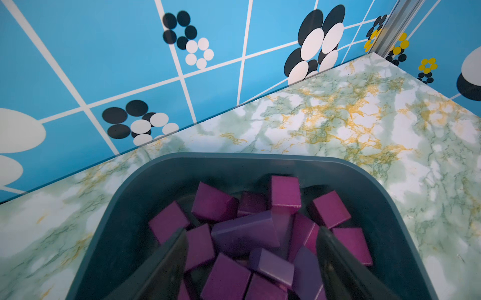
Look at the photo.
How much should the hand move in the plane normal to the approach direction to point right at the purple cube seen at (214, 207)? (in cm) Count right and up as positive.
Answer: [-3.5, -4.6]
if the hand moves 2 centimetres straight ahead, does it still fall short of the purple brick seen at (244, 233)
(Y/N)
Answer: Y
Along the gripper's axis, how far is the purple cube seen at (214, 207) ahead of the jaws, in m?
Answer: 0.061
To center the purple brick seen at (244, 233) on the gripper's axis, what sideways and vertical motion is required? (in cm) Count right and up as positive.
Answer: [-0.4, -5.5]
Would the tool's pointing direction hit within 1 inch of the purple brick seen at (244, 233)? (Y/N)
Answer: N
